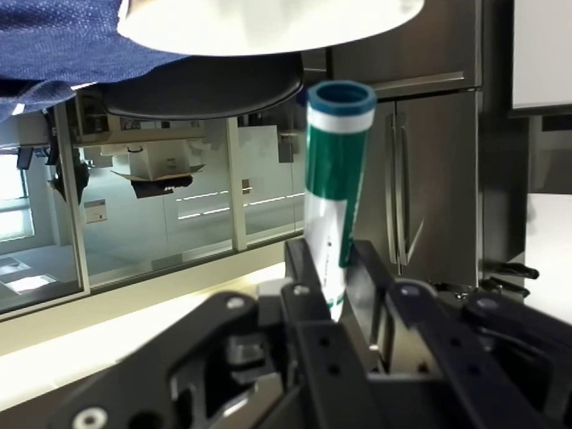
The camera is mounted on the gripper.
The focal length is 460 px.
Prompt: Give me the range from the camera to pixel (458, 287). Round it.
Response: 2.9 m

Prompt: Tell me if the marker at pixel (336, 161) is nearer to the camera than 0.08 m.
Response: no

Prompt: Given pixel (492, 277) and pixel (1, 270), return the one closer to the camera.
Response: pixel (492, 277)

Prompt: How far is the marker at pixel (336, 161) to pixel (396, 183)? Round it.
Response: 3.0 m

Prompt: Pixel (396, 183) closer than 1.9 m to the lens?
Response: no

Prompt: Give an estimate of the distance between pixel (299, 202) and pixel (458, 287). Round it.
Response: 3.7 m

